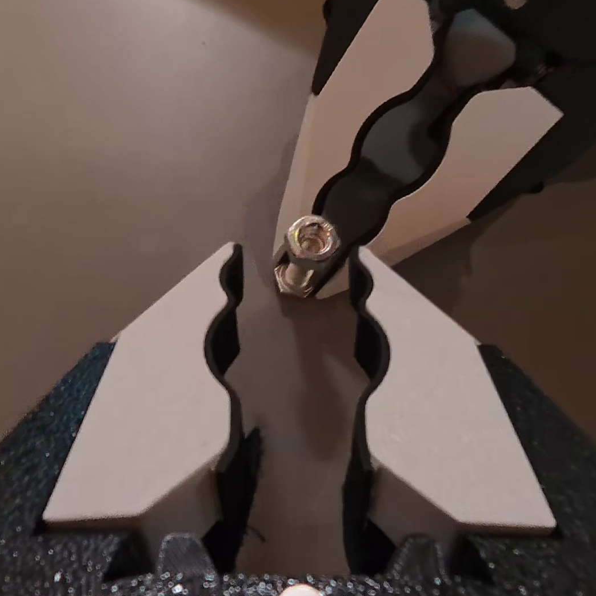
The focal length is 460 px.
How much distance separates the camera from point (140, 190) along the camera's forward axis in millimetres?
194

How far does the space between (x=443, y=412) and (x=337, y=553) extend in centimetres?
11.0

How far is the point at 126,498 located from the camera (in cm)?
6.5

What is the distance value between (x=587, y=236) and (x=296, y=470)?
170 millimetres

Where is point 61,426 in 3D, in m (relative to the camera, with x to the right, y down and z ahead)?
(-0.039, 0.021, 0.075)

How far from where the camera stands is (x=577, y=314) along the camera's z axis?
0.665ft

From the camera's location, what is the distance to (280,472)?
0.552ft

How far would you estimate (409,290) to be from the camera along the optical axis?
11.1cm

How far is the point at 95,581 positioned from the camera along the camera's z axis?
56 millimetres

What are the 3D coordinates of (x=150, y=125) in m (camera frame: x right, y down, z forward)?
(-0.066, -0.076, 0.203)

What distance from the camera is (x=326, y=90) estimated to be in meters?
0.152

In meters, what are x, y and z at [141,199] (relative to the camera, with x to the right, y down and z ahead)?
(-0.066, -0.041, 0.192)

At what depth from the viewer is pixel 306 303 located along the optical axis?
18.8 cm

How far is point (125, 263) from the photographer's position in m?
0.184
